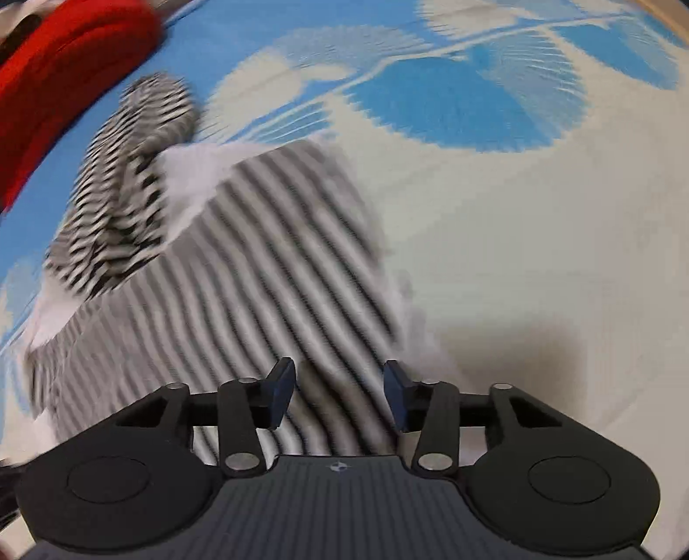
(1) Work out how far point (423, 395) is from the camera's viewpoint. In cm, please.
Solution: 9.7 centimeters
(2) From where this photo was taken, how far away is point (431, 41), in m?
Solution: 0.277 meters
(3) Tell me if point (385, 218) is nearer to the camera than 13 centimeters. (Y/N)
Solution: N
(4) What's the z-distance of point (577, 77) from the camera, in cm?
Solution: 22.5 centimeters
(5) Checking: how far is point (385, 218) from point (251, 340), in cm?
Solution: 11.8 centimeters
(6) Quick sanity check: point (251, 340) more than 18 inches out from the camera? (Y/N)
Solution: N
